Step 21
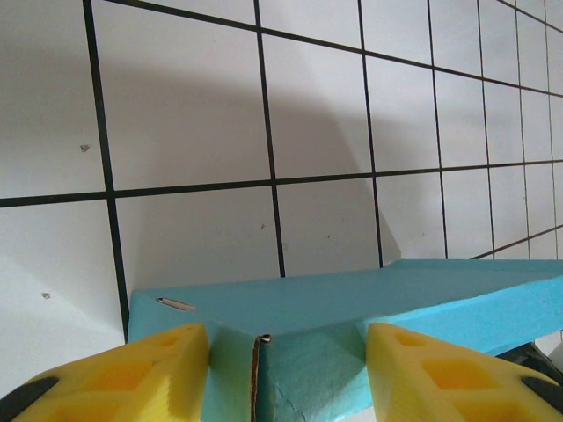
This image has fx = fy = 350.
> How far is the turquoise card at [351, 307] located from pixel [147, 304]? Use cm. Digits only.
9.3
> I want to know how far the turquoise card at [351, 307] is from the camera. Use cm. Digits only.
11.1
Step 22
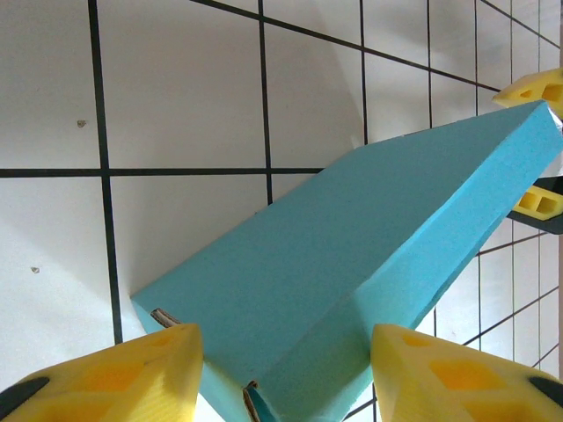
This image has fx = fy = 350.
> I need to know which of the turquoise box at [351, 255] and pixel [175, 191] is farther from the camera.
pixel [175, 191]
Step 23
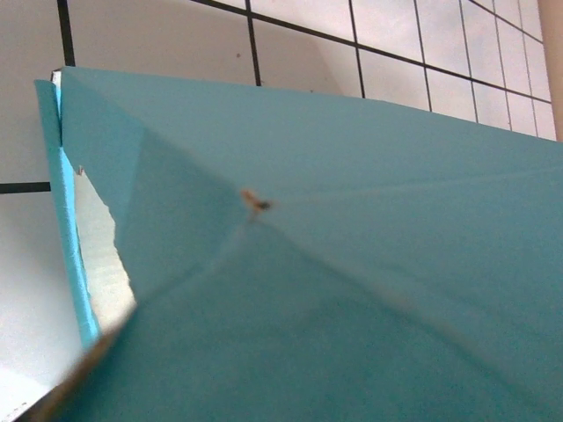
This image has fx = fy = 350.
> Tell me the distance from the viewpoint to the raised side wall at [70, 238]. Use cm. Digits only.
14.2
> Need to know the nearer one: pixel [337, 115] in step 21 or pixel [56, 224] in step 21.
pixel [56, 224] in step 21
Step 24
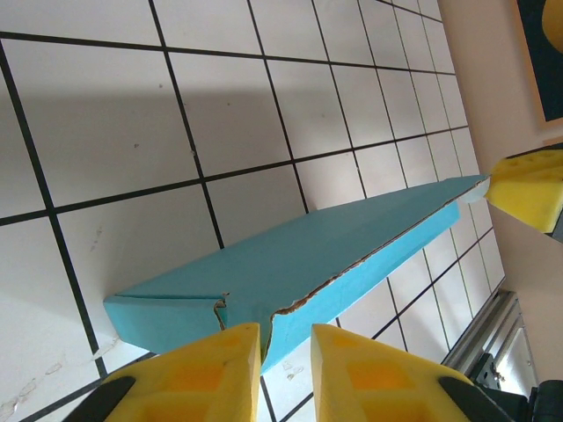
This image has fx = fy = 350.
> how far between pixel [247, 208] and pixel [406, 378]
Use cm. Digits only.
22.8
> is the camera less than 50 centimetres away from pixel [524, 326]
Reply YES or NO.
NO.
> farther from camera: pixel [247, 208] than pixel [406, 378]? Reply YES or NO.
YES.
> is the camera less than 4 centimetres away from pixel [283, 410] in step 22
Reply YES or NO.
NO.
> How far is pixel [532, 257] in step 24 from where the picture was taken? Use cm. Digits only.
66.5
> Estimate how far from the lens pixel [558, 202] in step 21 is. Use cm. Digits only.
52.8
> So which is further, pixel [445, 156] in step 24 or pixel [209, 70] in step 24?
pixel [445, 156] in step 24
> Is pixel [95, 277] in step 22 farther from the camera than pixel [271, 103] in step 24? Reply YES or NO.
NO.
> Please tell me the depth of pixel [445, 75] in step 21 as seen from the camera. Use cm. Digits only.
35.0
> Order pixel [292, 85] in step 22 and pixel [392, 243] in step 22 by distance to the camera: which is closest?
pixel [392, 243] in step 22
